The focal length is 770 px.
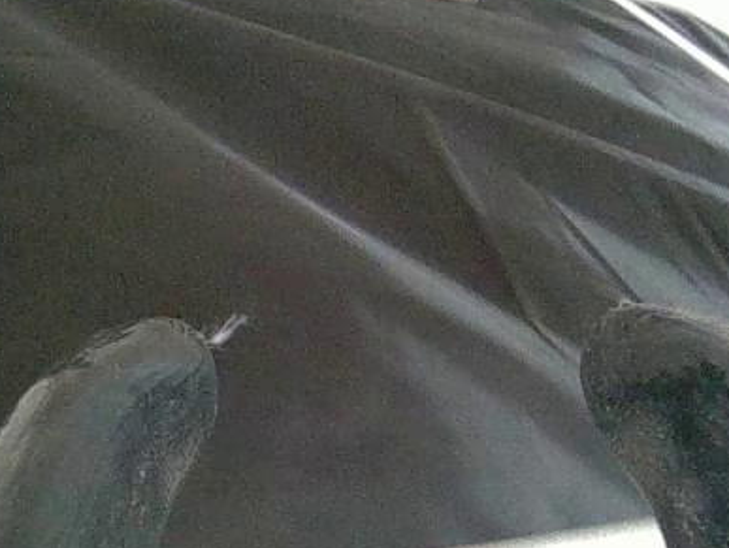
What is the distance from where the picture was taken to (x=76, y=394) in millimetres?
70

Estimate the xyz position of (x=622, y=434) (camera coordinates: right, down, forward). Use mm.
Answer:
(31, 19, 93)

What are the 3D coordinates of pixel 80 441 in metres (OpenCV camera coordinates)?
(-0.025, 0.014, 0.064)

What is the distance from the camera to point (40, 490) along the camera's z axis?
0.060m

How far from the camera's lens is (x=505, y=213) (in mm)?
331

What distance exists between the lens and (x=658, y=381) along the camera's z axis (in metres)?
0.083

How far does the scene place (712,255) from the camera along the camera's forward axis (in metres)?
0.359

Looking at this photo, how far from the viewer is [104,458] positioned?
0.211 feet

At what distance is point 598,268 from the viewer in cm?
32.2

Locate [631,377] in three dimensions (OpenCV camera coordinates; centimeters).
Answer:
(3.1, 1.2, 8.9)

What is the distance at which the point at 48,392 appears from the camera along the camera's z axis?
71 mm

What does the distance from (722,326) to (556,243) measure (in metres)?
0.247

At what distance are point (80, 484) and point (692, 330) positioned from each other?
0.064 m

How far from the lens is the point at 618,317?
9.7cm

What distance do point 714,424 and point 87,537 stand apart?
58 mm
